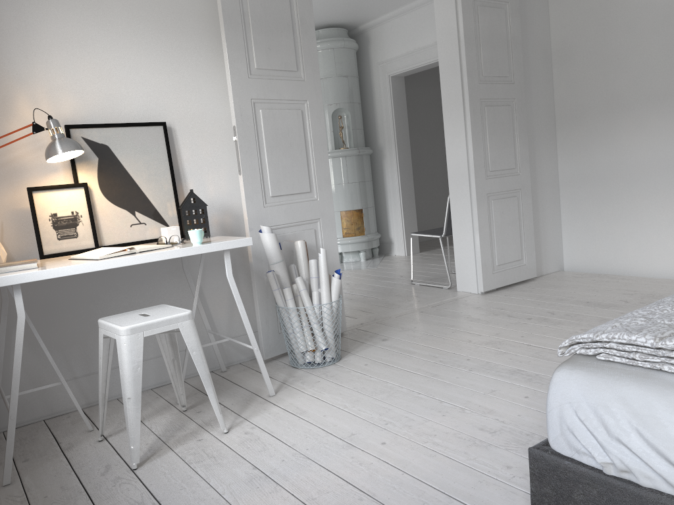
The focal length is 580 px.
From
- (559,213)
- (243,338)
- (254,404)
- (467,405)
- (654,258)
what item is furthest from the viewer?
(559,213)

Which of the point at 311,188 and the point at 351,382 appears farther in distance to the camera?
the point at 311,188

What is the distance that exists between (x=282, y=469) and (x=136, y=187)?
1.64 metres

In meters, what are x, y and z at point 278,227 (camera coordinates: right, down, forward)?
(-0.34, -0.13, 3.38)

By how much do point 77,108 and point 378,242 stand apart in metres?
4.66

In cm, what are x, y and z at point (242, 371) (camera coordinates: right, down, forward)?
(-52, 67, 324)

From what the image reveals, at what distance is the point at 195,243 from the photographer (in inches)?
102

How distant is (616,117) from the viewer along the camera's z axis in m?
4.61

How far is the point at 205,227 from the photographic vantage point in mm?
2904

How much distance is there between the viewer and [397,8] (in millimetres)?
6396

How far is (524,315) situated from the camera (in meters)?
3.81

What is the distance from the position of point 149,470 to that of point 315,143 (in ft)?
6.92

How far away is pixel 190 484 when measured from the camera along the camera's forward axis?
2.03m

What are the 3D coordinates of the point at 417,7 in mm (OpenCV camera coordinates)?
(866, -2611, 6267)

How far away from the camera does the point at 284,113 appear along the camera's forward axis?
340 centimetres

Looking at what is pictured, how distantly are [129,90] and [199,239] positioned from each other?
982 millimetres

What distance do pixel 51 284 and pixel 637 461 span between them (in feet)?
8.50

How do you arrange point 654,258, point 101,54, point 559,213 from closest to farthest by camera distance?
point 101,54 → point 654,258 → point 559,213

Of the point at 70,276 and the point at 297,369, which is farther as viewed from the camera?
the point at 297,369

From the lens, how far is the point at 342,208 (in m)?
6.85

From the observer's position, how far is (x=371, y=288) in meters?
5.23

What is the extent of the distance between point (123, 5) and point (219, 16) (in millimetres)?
482

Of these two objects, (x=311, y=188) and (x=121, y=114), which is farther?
(x=311, y=188)
